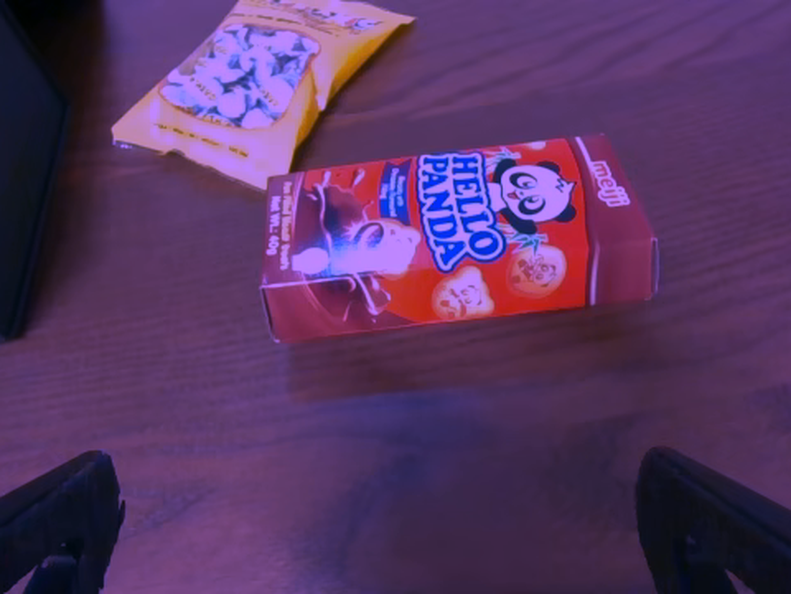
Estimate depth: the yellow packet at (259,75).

approximately 0.291 m

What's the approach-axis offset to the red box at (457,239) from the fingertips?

approximately 0.111 m

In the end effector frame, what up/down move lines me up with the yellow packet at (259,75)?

up 0.059 m

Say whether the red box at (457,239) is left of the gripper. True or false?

false

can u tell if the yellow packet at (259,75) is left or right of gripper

left

